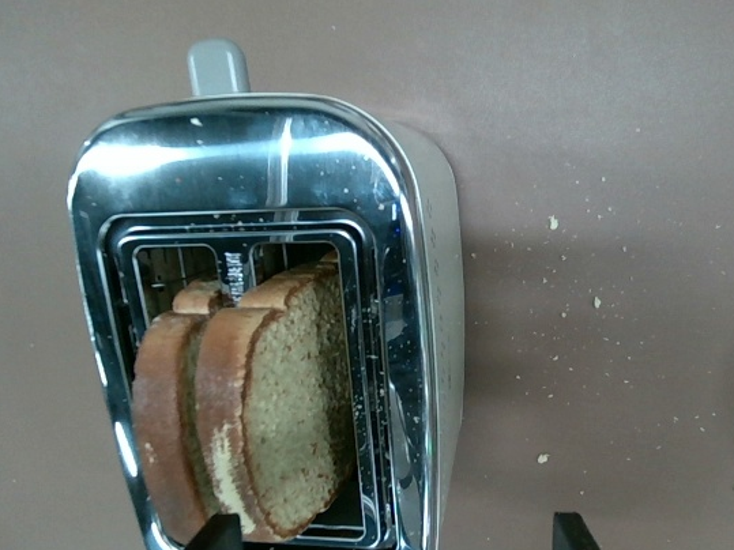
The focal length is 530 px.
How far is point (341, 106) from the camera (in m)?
0.20
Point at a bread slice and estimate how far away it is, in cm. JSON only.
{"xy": [162, 392], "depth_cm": 19.1}
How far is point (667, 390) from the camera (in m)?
0.39
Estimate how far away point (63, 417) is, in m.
0.47
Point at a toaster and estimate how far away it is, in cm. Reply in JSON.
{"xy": [229, 183], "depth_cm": 20.1}
